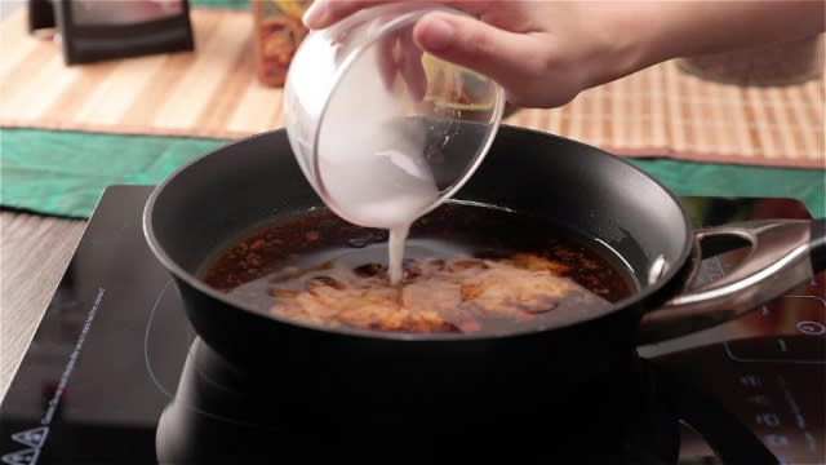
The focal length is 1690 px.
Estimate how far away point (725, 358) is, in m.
0.811
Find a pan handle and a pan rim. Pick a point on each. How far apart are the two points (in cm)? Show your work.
Pan handle: at (746, 279), depth ~ 74.4 cm
Pan rim: at (421, 337), depth ~ 67.0 cm
Gap across the image ~ 14.5 cm
Depth gap = 74.4 - 67.0 = 7.4 cm
Total distance = sqrt(gap across the image**2 + depth gap**2) = sqrt(14.5**2 + 7.4**2) = 16.3 cm
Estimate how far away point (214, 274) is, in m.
0.835
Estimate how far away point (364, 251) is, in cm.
86.9
